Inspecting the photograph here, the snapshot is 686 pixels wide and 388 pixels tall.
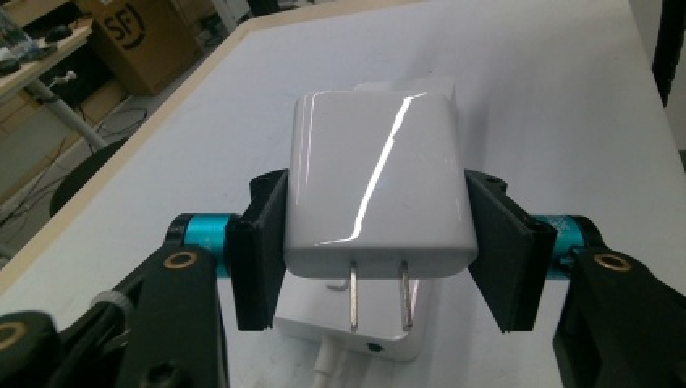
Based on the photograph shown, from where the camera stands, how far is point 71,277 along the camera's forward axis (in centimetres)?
30.6

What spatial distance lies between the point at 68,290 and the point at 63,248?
0.064m

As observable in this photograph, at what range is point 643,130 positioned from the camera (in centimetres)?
23.1

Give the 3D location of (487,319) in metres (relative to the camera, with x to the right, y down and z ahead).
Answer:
(0.076, 0.066, 0.184)

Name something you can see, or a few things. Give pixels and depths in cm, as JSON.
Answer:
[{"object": "white plug adapter", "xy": [376, 183], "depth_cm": 9.1}]

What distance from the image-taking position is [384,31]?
438 millimetres

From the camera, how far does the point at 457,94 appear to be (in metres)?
0.314

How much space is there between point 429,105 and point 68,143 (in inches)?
100.94

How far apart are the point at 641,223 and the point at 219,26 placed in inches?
113.89

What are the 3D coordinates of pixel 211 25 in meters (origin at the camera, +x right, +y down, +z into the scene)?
(-0.976, -1.251, 2.580)

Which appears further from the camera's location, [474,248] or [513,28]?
[513,28]

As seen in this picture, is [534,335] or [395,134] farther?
[534,335]

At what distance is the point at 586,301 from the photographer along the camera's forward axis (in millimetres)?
61

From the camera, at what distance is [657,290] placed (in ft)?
0.195

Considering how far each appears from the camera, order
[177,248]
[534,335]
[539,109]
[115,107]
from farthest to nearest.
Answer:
[115,107]
[539,109]
[534,335]
[177,248]

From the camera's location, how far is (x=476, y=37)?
0.365 meters

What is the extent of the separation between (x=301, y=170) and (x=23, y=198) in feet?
8.063

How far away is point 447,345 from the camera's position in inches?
7.13
